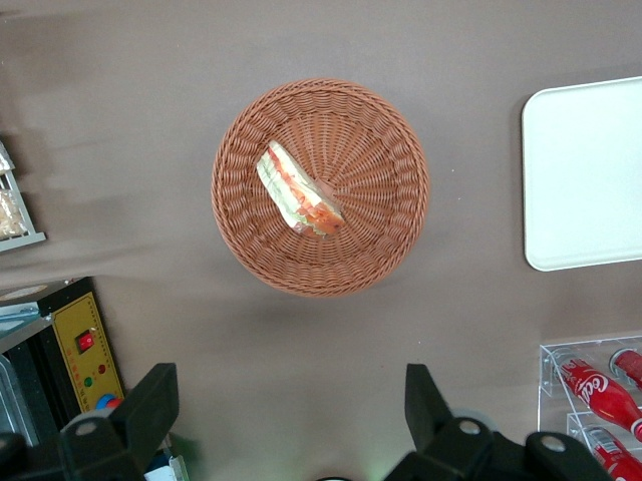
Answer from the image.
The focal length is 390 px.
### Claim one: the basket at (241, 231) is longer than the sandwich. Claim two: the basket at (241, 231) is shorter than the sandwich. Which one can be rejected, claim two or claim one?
claim two

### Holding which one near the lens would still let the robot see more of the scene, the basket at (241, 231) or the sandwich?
the sandwich

